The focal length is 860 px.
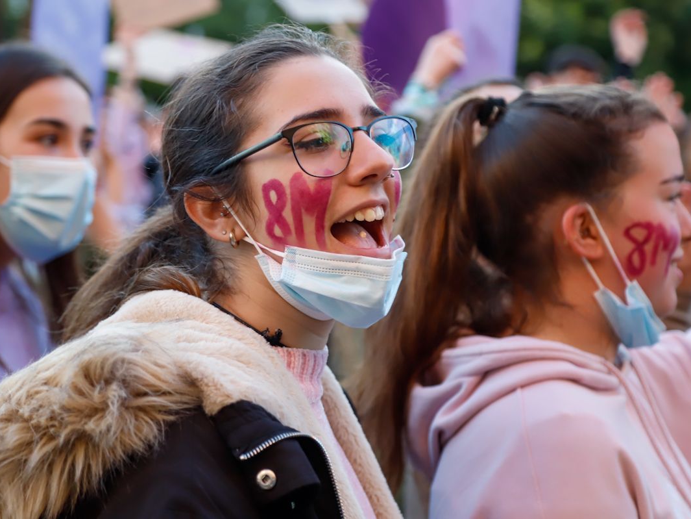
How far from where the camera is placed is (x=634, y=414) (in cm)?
266

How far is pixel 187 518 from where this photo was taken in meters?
1.52

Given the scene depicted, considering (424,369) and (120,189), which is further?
(120,189)

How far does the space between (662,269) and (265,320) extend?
1.32 m

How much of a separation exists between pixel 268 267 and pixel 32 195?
1574 mm

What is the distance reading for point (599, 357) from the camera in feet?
8.73

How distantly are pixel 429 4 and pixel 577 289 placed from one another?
265cm

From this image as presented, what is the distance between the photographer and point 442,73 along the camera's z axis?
423 centimetres

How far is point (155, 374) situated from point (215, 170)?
22.2 inches

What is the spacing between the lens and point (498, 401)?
2447 mm

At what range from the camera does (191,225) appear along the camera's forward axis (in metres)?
2.21

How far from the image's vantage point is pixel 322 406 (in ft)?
7.18

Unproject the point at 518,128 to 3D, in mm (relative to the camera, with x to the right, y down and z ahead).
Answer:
(547, -414, 2727)

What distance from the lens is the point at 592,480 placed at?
221 cm

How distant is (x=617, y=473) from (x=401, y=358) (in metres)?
0.85

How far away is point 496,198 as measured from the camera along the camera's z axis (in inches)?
107

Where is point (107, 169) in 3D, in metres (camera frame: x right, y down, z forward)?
(-1.57, -0.60, 5.70)

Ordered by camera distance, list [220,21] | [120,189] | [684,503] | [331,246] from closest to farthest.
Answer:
[331,246], [684,503], [120,189], [220,21]

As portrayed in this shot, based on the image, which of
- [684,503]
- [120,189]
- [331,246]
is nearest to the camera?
[331,246]

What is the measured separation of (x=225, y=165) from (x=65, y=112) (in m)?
1.57

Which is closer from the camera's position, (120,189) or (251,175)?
(251,175)

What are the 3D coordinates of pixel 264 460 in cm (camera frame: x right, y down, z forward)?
(-15, 38, 161)

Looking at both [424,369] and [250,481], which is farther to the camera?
[424,369]
